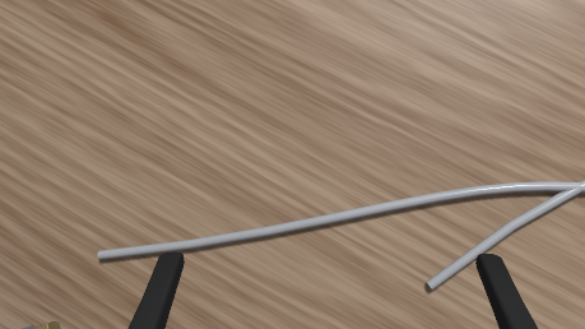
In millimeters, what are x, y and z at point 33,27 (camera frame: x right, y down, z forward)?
(-113, -60, 221)

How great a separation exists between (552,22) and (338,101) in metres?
0.088

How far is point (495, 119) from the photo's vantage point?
0.187m

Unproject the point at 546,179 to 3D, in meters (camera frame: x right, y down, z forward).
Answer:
(0.097, 0.006, 0.182)

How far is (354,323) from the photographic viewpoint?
0.628ft

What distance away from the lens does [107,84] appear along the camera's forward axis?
0.702 feet

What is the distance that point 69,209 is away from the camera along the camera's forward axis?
21.4 cm

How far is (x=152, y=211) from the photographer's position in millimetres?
208

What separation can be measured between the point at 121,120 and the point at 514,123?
161mm

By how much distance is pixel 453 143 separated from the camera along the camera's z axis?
0.619 ft

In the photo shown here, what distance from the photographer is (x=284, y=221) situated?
0.198m

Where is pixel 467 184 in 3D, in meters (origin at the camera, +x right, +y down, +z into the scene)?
(0.068, 0.008, 0.187)

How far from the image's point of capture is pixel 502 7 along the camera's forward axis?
0.618 feet

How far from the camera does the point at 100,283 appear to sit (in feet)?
0.689
